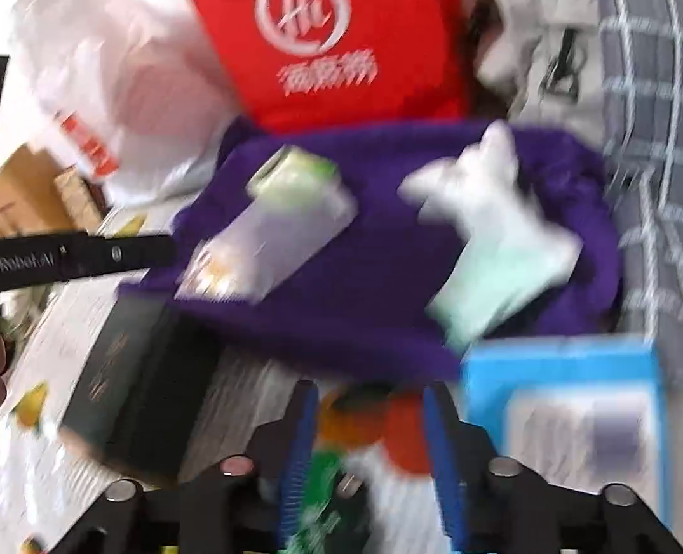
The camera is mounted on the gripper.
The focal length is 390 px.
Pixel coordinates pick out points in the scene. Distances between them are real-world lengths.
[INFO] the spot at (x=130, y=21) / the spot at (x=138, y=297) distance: 295 mm
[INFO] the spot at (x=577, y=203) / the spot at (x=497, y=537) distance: 222 mm
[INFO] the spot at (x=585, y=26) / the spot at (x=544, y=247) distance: 196 mm
